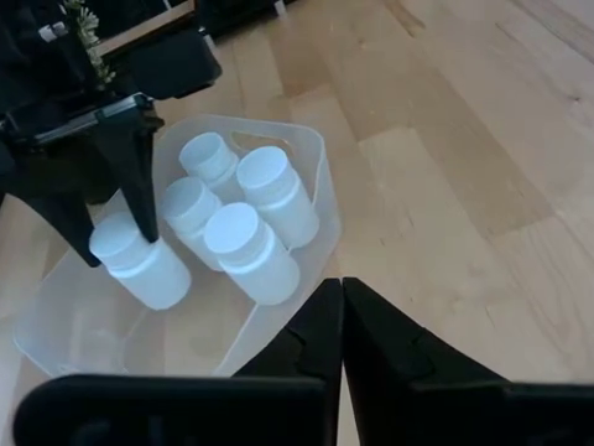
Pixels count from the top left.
lens-to-spot at pixel (411, 26) distance	41.9 centimetres
larger camera distance the spot at pixel (506, 305) or the spot at pixel (251, 345)	The spot at pixel (251, 345)
distance the spot at pixel (1, 248) to the spot at pixel (506, 305)	49.2 centimetres
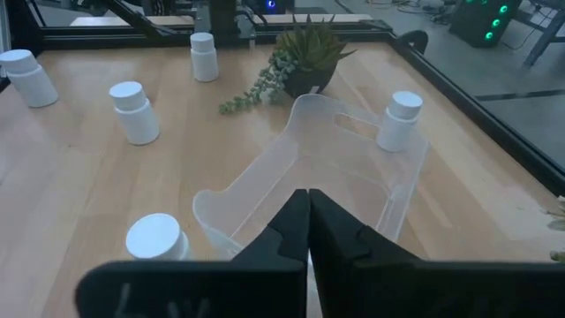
lens-to-spot at pixel (261, 63) distance	54.9 centimetres
larger camera distance the spot at pixel (108, 257) or the spot at pixel (333, 56)	The spot at pixel (333, 56)
distance the spot at pixel (317, 31) to the spot at pixel (429, 23)	393.1 centimetres
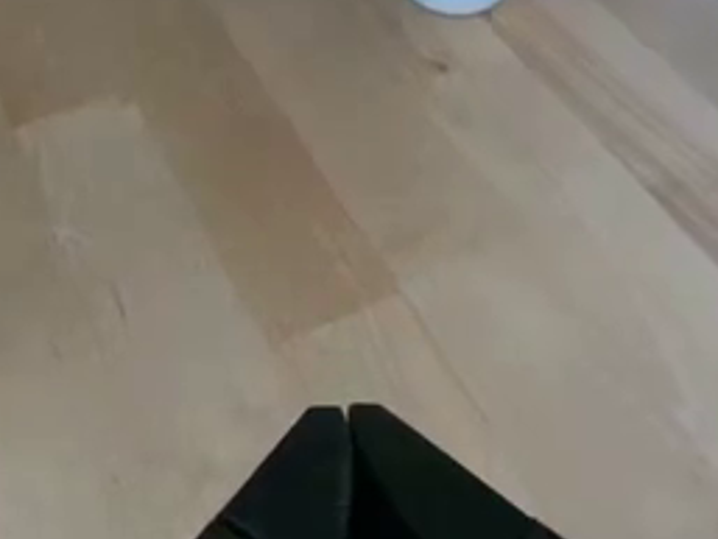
lens-to-spot at pixel (641, 4) distance	38.4 centimetres
larger camera distance the spot at pixel (599, 381) or the spot at pixel (473, 495)	The spot at pixel (599, 381)
distance the spot at pixel (599, 381) to the spot at pixel (277, 135)	14.0 centimetres
